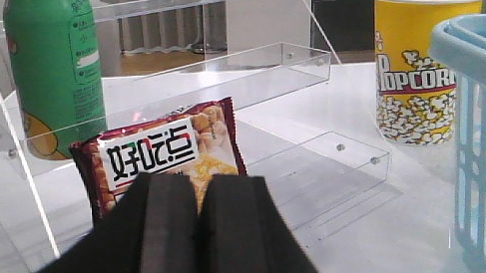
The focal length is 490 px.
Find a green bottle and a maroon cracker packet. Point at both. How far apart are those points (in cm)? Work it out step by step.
Green bottle: pixel (52, 42), depth ~ 35.3 cm
Maroon cracker packet: pixel (162, 161), depth ~ 37.2 cm
Gap across the image ~ 11.8 cm
Depth gap = 37.2 - 35.3 = 1.9 cm
Total distance = sqrt(gap across the image**2 + depth gap**2) = sqrt(11.8**2 + 1.9**2) = 12.0 cm
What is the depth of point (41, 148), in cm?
37.5
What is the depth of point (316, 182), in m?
0.524
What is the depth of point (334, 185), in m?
0.515
